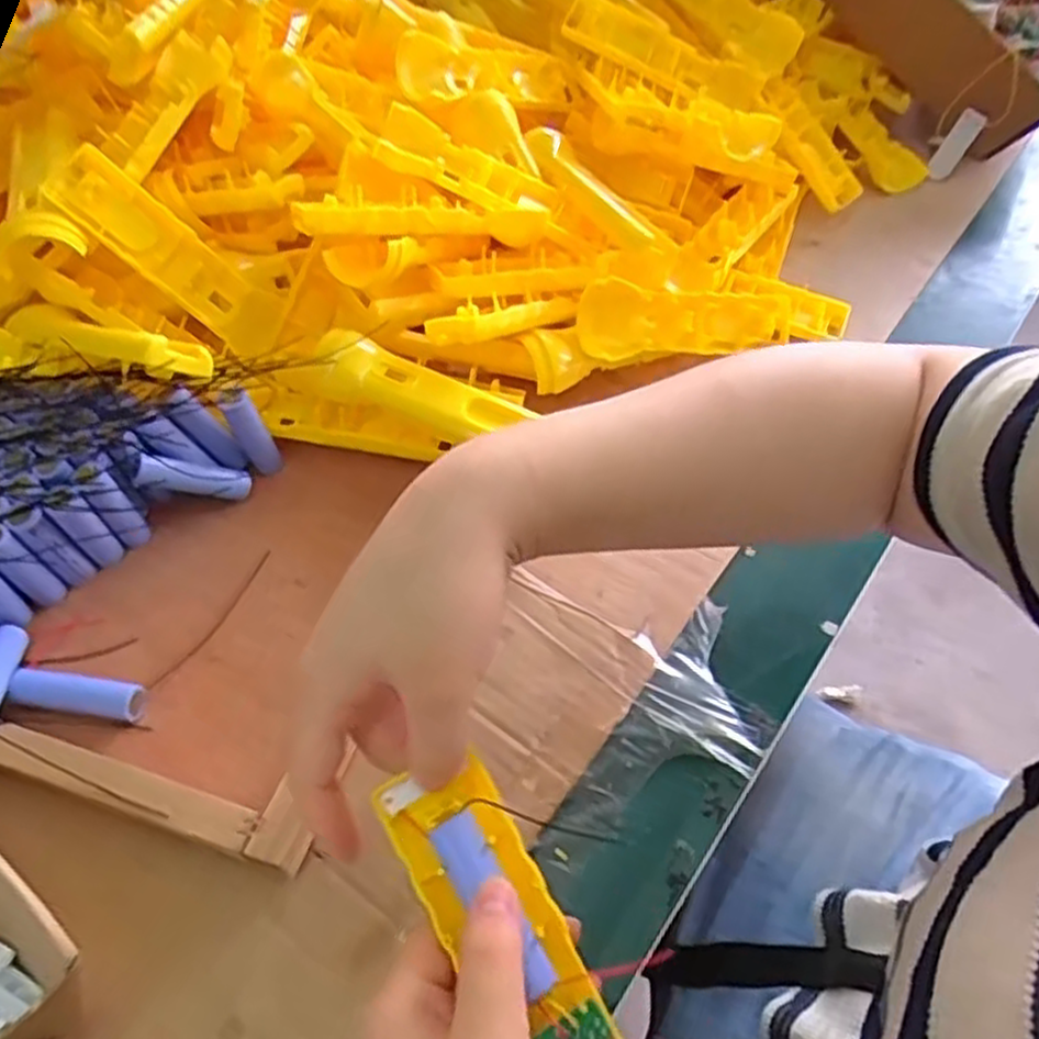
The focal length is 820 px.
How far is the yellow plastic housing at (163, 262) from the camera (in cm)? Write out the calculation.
Endpoints: (64, 168), (273, 338)
Real size: about 17.2 cm
Size in the image = sqrt((273 - 64)^2 + (338 - 168)^2) = 269 px
Distance from the camera = focal length * real size / size in the image = 820 * 17.2 / 269 = 52.4 cm
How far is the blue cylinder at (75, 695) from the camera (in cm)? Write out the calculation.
Endpoints: (9, 683), (144, 706)
Real size: about 7.1 cm
Size in the image = sqrt((144 - 9)^2 + (706 - 683)^2) = 137 px
Distance from the camera = focal length * real size / size in the image = 820 * 7.1 / 137 = 42.5 cm
